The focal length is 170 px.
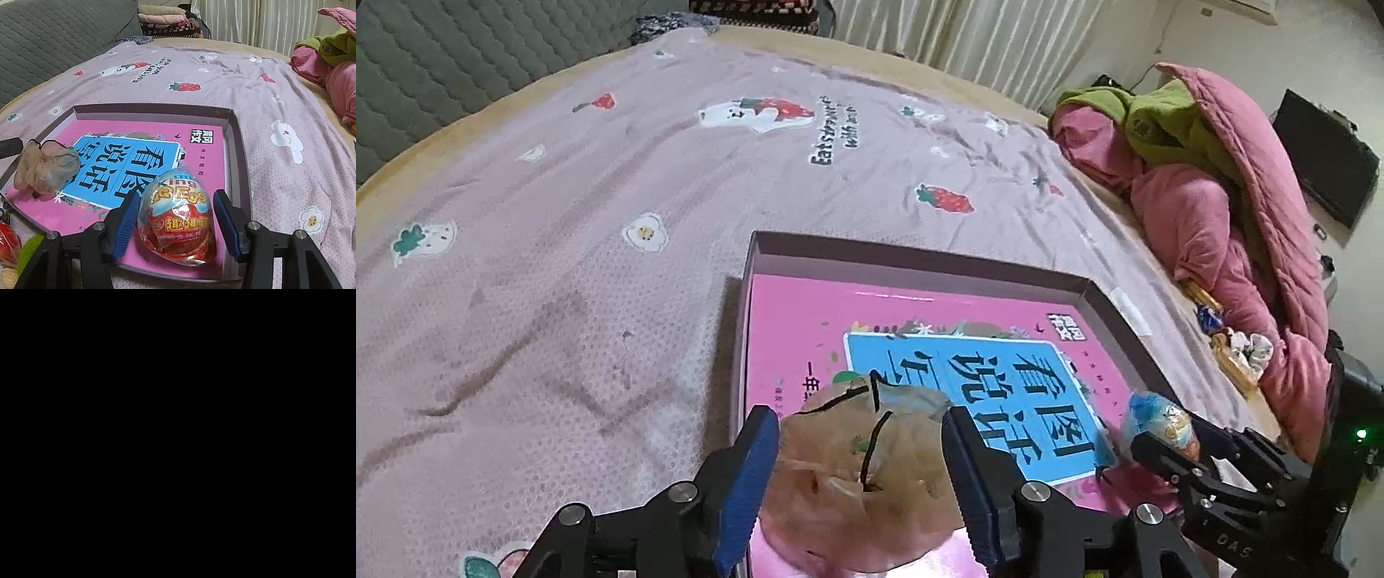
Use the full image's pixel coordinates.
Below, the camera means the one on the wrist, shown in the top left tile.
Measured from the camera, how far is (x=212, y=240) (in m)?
0.097

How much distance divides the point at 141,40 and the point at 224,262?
1.499 m

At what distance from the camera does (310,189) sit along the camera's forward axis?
6.18 inches

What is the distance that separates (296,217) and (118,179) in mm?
201

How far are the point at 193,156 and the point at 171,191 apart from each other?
104mm

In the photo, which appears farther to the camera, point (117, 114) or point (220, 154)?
point (117, 114)

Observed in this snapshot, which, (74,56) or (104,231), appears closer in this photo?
(104,231)

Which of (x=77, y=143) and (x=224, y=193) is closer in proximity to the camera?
(x=224, y=193)

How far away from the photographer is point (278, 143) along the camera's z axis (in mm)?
220

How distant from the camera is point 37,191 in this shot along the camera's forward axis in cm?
13.9

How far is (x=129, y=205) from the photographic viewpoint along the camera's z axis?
0.308 feet

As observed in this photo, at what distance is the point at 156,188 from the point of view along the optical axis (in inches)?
4.25

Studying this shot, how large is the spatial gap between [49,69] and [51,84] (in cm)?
25.2

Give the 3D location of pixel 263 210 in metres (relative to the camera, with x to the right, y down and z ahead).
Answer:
(0.083, 0.063, 0.137)

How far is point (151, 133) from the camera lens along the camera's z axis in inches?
9.66

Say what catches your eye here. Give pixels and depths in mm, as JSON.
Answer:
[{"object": "wrapped toy egg", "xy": [179, 215], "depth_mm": 91}, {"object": "strawberry-print bedsheet", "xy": [261, 101], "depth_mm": 331}]

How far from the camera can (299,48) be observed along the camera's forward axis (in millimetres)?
591

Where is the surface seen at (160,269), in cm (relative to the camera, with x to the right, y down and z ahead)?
(-1.4, 9.5, 10.2)
